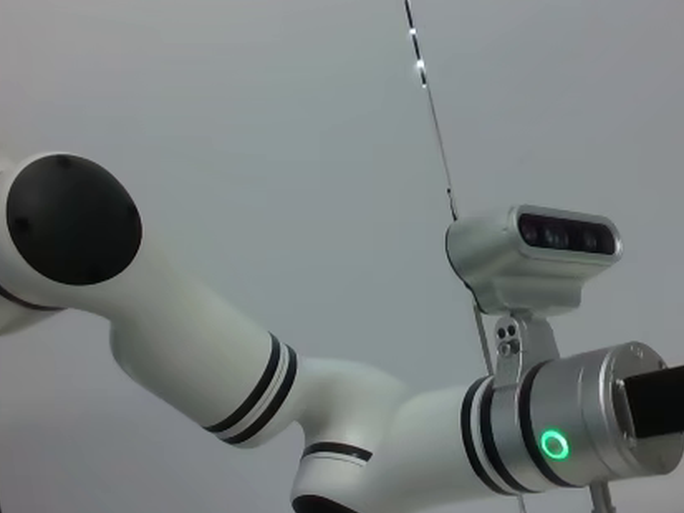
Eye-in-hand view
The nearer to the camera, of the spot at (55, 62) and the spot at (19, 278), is the spot at (19, 278).
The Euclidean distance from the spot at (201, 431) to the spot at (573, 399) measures 0.453m.
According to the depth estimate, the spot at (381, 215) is 0.890m from the camera.
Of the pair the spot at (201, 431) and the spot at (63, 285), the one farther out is the spot at (201, 431).
